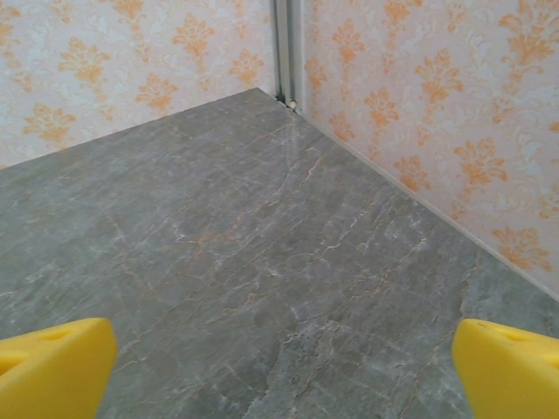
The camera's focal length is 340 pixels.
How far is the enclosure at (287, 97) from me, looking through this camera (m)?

0.566 meters

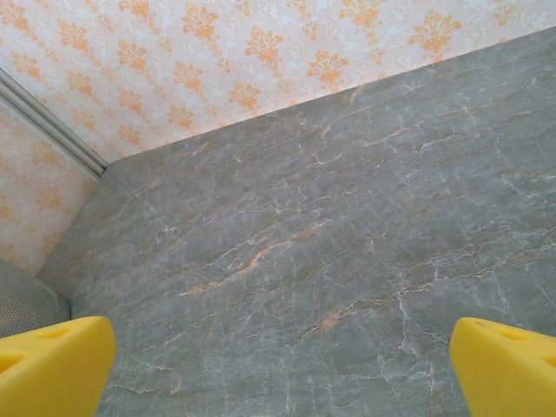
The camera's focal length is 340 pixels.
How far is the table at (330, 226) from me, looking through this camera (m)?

0.349 meters

